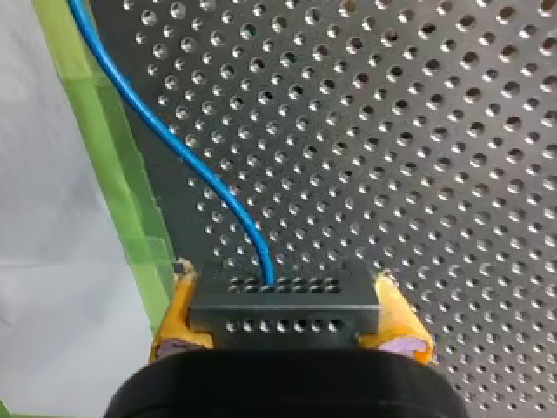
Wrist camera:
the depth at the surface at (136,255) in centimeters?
42.3 centimetres.
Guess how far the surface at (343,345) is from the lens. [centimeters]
11.2 centimetres.
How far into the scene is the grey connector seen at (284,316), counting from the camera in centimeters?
11.0 centimetres.
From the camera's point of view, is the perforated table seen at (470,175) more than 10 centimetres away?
Yes.
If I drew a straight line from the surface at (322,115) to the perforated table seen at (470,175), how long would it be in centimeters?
9.8 centimetres.
